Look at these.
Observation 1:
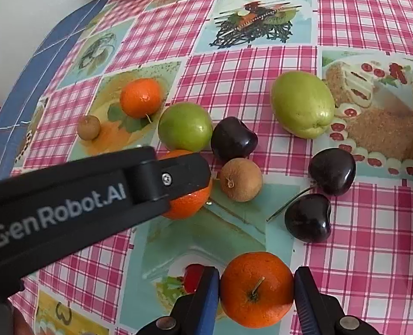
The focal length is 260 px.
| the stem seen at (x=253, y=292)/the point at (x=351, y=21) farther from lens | point at (x=351, y=21) |
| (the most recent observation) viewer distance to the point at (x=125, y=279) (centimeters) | 17.3 |
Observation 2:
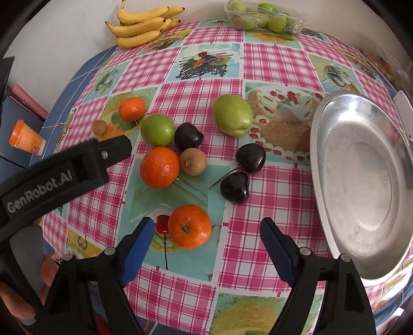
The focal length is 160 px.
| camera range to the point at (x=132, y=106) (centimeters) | 17.2 |
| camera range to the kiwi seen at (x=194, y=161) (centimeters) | 13.7 |
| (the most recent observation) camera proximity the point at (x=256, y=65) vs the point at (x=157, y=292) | point at (x=157, y=292) |
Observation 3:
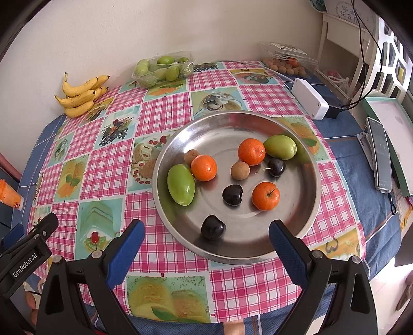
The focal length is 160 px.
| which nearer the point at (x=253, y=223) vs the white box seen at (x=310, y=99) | point at (x=253, y=223) |
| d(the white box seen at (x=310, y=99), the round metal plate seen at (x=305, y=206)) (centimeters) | 24.2 |
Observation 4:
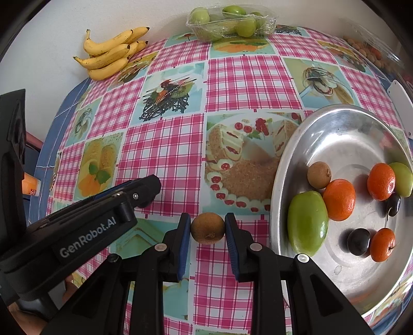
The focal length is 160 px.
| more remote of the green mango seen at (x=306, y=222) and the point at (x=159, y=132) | point at (x=159, y=132) |
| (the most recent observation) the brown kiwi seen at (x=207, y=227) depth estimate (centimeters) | 10.8 |
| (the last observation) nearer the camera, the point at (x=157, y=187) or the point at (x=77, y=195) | point at (x=157, y=187) |
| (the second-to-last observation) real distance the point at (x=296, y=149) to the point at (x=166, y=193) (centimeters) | 20.3 |
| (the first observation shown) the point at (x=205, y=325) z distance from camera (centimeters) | 7.9 |
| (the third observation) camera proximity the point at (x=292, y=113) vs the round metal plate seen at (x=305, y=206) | round metal plate seen at (x=305, y=206) |
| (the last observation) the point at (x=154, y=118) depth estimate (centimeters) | 20.2 |
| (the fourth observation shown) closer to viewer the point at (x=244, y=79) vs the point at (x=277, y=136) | point at (x=277, y=136) |
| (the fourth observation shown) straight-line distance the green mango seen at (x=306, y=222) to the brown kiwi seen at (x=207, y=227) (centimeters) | 7.5 |
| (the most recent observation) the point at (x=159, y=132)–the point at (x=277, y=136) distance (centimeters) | 14.0 |
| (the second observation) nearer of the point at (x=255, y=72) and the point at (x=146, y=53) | point at (x=255, y=72) |
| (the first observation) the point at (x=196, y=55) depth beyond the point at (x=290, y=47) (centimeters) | 4.0 |
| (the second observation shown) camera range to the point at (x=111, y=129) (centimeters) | 20.6 |
